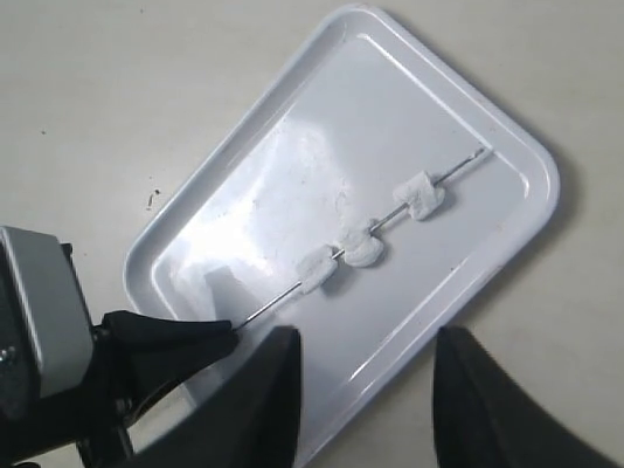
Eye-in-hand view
> Which way — right or left — should the gripper move to line up with the thin straight grey metal skewer at pixel (479, 151)?
right
> Looking at this image, would you say the tray at pixel (365, 110) sits more than 4.9 inches from the gripper's fingertips in a direct line? (Y/N)
Y.
> Will moving the gripper forward by 7 inches overshoot the thin straight grey metal skewer at pixel (479, 151) at the fingertips? (Y/N)
N.
